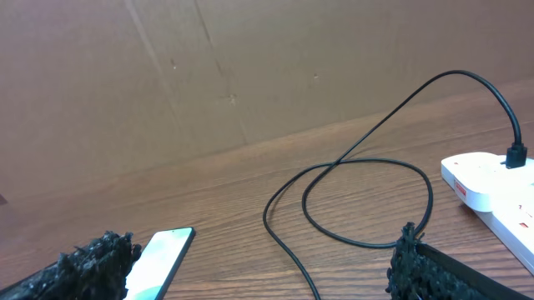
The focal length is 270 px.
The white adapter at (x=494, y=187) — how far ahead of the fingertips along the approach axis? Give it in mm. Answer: I'd say 143mm.
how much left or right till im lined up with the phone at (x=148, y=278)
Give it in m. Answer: Close to 0.152m to the left.
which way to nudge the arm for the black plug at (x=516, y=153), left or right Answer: The black plug at (x=516, y=153)? right.
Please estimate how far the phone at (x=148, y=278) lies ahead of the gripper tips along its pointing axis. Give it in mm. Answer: That'd be 176mm.
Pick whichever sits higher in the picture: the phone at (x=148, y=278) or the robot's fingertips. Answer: The robot's fingertips are higher in the picture.
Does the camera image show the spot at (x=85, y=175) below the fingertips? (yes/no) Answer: No.
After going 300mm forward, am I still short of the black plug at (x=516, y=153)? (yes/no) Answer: no
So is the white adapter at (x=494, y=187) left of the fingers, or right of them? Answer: From what I can see, right.
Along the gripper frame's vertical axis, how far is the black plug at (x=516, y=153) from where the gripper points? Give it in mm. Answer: In the gripper's own frame, the vertical correction needed to align with the black plug at (x=516, y=153) is 37mm down.
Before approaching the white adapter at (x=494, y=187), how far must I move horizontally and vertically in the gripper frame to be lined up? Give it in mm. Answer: The gripper should go 214mm to the right and 66mm down.
